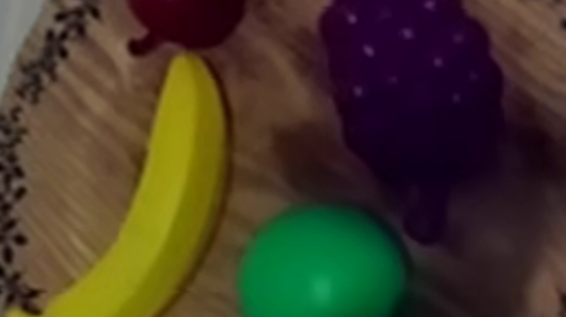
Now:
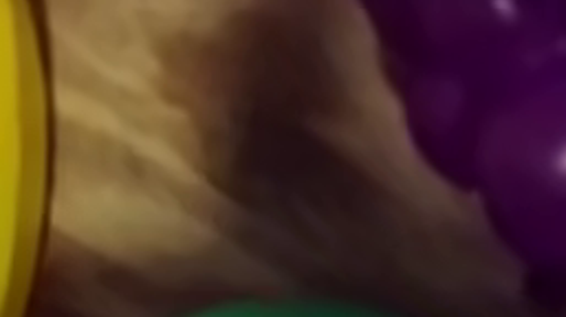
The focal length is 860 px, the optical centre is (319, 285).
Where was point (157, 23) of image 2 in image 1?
[276, 127]
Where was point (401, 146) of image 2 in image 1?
[359, 169]
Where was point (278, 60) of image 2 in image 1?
[316, 139]
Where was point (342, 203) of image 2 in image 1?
[338, 192]
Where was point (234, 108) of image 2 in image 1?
[300, 158]
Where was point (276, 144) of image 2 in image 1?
[314, 170]
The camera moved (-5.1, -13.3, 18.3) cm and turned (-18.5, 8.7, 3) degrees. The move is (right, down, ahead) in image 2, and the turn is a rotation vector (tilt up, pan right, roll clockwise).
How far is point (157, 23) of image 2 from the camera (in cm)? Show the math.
In image 1: (276, 127)
Lens distortion: too large to triangulate
Depth by eye ≈ 12.7 cm
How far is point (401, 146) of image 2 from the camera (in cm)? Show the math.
In image 1: (359, 169)
Lens distortion: small
Without the rotation = (359, 169) rotated by (18.5, -8.7, -3) degrees = (209, -138)
Parallax in y = -138 - 146 = -284 px
Pixels from centre = -138 - 285 = -423 px
Depth = (focal length * move down - pixels from centre * move ahead) / parallax = (860 * (-13.3) - (-423) * 18.3) / (-284) = (-11438 - (-7740.9)) / (-284) = -3697.1 / (-284) = 13.0 cm
